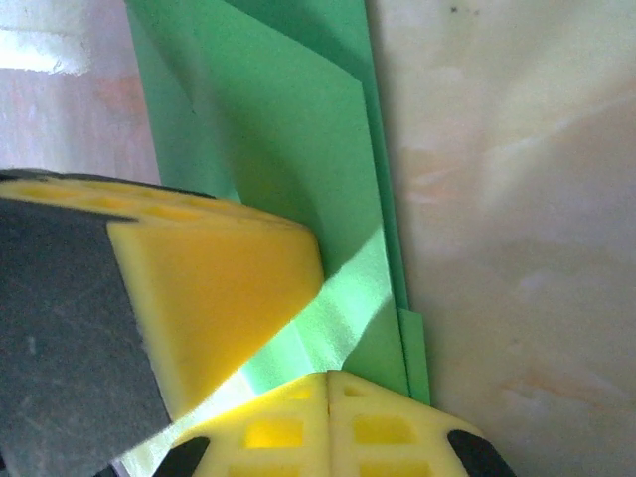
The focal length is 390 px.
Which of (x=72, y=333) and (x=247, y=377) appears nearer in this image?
(x=72, y=333)

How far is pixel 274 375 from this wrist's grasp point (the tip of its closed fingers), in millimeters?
24

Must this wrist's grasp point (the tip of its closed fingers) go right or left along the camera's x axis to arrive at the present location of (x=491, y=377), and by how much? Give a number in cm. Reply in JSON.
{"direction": "right", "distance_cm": 2.7}

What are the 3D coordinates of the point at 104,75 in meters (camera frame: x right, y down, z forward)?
(-0.087, -0.066, 0.154)

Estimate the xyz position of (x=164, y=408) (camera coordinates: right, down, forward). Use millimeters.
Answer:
(-26, 28, 64)

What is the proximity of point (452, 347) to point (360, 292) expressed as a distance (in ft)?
0.067

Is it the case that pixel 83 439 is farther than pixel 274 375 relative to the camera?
No

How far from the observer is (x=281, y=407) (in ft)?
0.240

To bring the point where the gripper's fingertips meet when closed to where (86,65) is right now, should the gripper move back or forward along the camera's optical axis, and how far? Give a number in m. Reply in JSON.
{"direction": "forward", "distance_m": 0.073}

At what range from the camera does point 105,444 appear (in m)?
0.065

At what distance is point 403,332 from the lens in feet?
0.243

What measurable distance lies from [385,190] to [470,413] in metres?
0.043

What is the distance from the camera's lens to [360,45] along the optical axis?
0.220ft

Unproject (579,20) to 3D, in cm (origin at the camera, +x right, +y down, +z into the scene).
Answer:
(3.1, -2.6, 4.6)

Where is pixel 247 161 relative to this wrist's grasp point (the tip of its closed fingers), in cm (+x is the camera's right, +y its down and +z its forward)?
(-2.0, -5.6, 0.4)

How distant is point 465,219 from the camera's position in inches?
2.44

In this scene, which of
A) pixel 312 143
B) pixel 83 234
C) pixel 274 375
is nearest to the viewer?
pixel 83 234

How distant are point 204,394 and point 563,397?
0.189ft

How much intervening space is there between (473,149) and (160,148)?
0.108 meters

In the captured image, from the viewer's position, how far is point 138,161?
149 millimetres

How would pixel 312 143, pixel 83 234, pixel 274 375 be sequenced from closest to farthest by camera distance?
pixel 83 234 < pixel 312 143 < pixel 274 375

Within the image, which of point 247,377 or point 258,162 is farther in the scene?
point 247,377

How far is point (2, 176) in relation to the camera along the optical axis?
0.081 metres

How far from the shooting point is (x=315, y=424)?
6.7 cm

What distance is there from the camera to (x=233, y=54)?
9.0cm

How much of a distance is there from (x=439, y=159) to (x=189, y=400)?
58mm

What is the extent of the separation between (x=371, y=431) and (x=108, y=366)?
0.047 m
